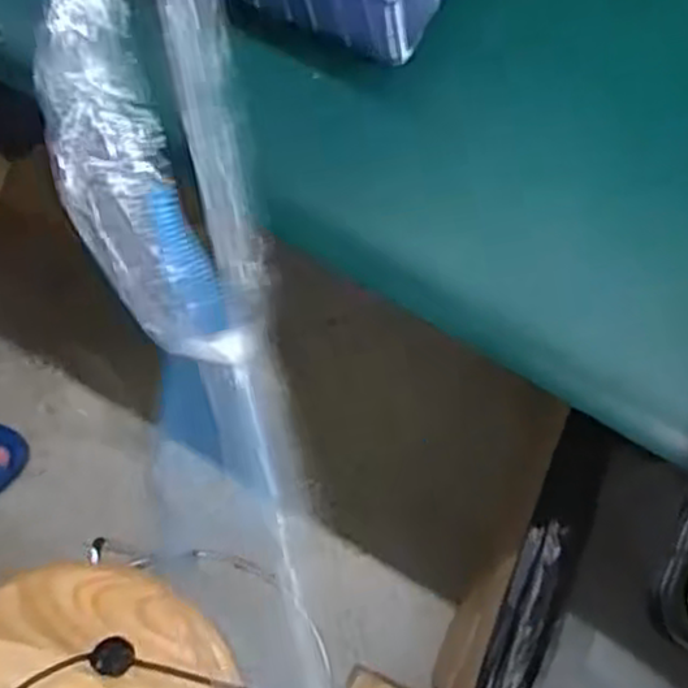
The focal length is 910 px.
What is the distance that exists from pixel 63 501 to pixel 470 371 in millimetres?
601

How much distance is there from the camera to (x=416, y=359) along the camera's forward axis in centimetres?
140.5

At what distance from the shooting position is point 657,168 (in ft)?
1.870

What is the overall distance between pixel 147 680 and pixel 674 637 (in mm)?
455

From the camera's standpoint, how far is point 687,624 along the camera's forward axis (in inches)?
17.40

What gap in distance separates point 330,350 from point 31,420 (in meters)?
0.436

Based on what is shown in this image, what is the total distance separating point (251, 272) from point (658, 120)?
40.4 centimetres

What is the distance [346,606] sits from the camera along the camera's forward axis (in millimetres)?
1114

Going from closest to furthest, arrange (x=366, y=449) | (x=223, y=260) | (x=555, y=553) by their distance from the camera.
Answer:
(x=223, y=260) → (x=555, y=553) → (x=366, y=449)

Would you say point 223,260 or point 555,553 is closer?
point 223,260

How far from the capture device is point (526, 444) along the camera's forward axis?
1333mm

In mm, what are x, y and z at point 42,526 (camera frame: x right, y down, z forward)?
(-391, 236, 1248)

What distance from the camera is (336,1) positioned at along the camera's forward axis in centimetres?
53.3

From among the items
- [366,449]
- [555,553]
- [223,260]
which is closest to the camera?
[223,260]

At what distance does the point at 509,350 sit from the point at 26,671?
18.48 inches

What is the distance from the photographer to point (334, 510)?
1.367m

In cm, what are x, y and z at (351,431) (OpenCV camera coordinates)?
(1.4, 13.2, 140.6)

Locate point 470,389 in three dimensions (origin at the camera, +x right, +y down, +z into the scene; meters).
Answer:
(0.194, 0.069, 1.384)

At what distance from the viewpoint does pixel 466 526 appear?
1.314 m

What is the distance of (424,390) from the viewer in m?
1.398

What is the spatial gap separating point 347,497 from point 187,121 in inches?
45.31
